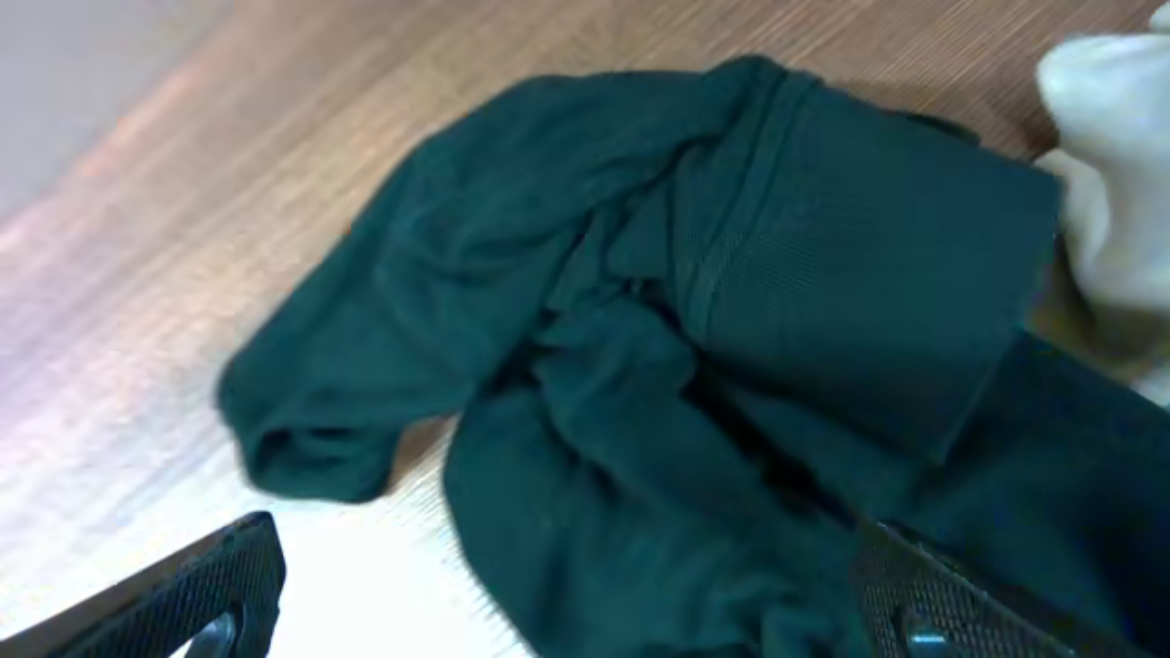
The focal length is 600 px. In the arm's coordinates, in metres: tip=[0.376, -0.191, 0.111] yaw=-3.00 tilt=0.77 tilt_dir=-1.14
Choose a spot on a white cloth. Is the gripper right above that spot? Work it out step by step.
White cloth: at (1116, 167)
Where the gripper would land: (652, 531)
Offset right in the picture ≈ 0.135 m
Offset up in the picture ≈ 0.100 m
Picture right, in the arm's axes = (cos(yaw), sin(yaw)) = (cos(-3.00), sin(-3.00)) = (-0.990, -0.141)
Picture up, in the arm's axes = (-sin(yaw), cos(yaw)) = (0.141, -0.990)
Move = offset right × picture right + offset up × picture up = 0.135 × (-0.990, -0.141) + 0.100 × (0.141, -0.990) = (-0.120, -0.118) m
Target = tip + move = (0.376, -0.191) + (-0.120, -0.118) = (0.256, -0.309) m
Distance to move = √((-0.120)² + (-0.118)²) = 0.168 m
Lined up (within 0.02 m)? 0.168 ≥ 0.02, so no
